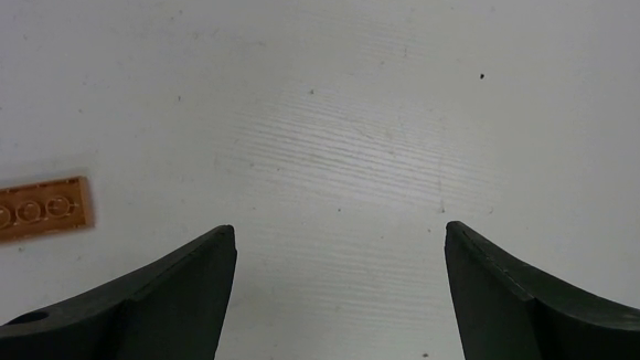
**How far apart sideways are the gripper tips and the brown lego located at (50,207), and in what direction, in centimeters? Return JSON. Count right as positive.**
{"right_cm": -18}

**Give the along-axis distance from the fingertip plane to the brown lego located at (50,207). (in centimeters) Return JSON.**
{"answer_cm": 7}

